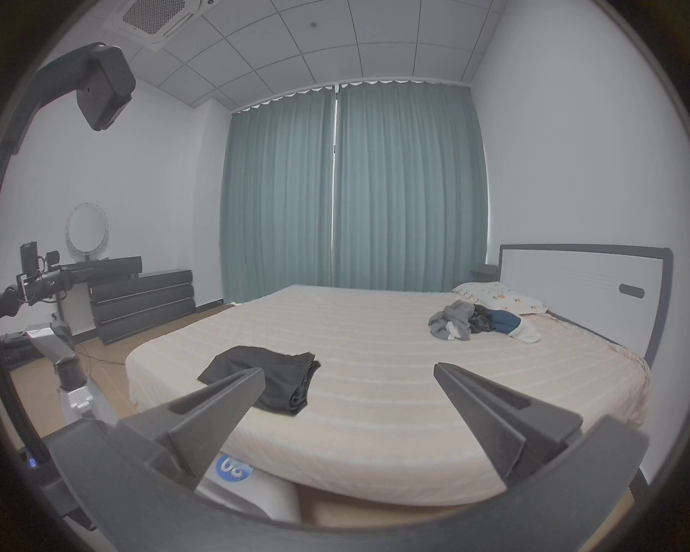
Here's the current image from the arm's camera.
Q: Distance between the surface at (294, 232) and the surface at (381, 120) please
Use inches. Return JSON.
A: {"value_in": 64.6}
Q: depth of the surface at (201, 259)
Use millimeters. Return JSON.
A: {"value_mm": 1999}
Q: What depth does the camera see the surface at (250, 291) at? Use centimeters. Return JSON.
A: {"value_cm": 229.5}
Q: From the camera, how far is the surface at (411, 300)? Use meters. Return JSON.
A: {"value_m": 1.300}
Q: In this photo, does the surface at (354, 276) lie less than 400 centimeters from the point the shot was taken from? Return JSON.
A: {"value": true}
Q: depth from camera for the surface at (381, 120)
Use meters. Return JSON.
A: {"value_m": 1.701}
